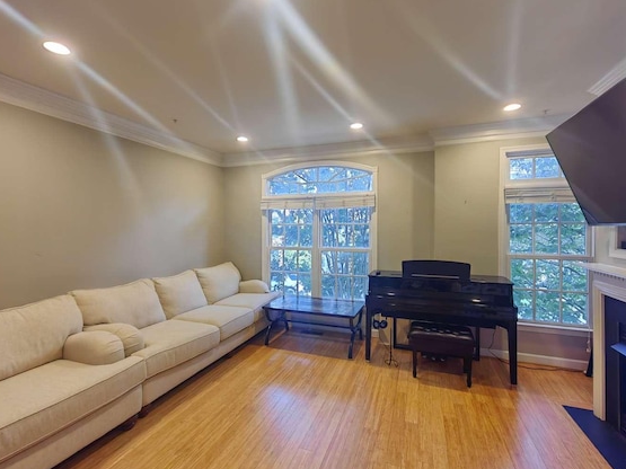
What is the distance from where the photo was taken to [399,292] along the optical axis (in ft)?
10.6

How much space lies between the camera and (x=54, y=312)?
2.28 m

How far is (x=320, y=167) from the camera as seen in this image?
4310mm

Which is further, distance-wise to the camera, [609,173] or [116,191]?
[116,191]

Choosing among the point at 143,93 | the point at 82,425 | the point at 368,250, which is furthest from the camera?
the point at 368,250

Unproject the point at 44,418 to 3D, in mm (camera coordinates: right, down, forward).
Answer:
(-1446, 992, 1614)

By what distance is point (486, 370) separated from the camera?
3.09 metres

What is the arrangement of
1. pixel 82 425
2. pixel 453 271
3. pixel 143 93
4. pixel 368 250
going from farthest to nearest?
pixel 368 250 → pixel 453 271 → pixel 143 93 → pixel 82 425

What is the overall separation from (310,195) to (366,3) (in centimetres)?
287

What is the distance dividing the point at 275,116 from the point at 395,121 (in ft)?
4.22

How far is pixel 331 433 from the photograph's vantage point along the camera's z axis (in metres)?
2.15

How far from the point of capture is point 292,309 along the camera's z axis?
144 inches

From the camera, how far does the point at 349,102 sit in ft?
9.01

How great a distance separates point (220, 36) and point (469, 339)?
3080mm

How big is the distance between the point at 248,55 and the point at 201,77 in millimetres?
503

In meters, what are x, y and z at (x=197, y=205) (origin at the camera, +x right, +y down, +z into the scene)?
(-1.66, -0.42, 4.31)

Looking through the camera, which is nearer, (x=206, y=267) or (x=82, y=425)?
(x=82, y=425)

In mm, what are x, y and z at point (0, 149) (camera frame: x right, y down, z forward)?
(-2410, -657, 2291)

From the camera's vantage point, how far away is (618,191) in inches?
75.5

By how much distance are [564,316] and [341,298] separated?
98.0 inches

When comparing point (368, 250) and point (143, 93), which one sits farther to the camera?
point (368, 250)

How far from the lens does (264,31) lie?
1.73m

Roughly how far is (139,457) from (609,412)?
3.31 meters
